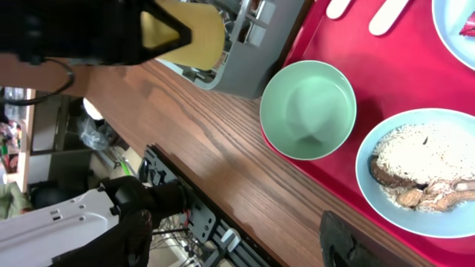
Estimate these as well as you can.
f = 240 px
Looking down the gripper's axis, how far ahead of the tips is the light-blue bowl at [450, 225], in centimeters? 10.1 centimeters forward.
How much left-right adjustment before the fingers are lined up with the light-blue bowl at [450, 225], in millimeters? 206 millimeters right to line up with the light-blue bowl at [450, 225].
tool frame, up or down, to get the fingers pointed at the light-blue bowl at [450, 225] To aim directly at the light-blue bowl at [450, 225], the end effector must shift, in its own frame, down.
